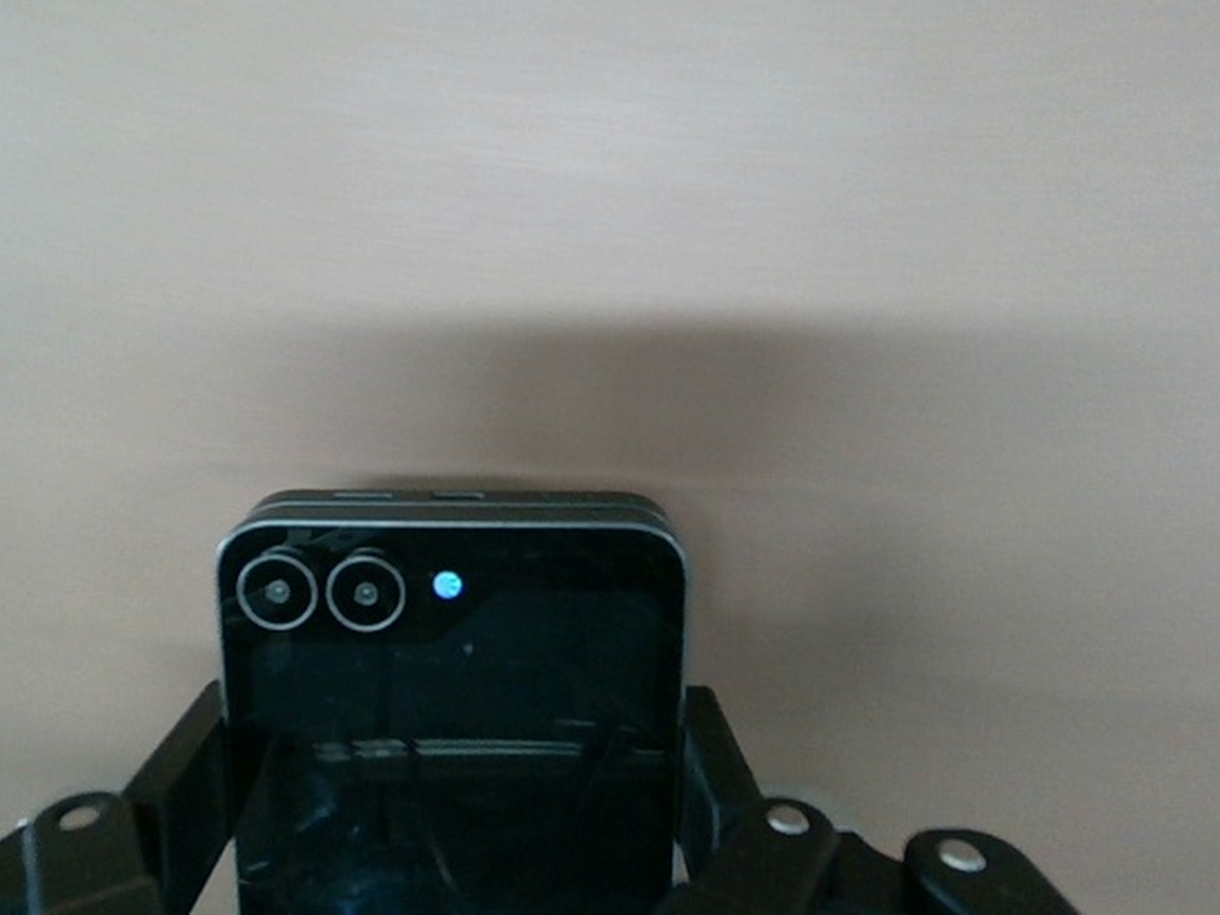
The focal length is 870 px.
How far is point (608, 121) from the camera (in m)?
0.157
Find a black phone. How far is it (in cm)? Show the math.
Pixel: (450, 686)
Edge pixels: (225, 703), (682, 703)
Size in pixels = 682 − 225 = 457 px
Real size ≈ 7.1 cm
Distance = focal length × real size / size in pixels = 870 × 7.1 / 457 = 13.5 cm
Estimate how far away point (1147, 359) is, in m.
0.153
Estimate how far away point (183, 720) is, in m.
0.138
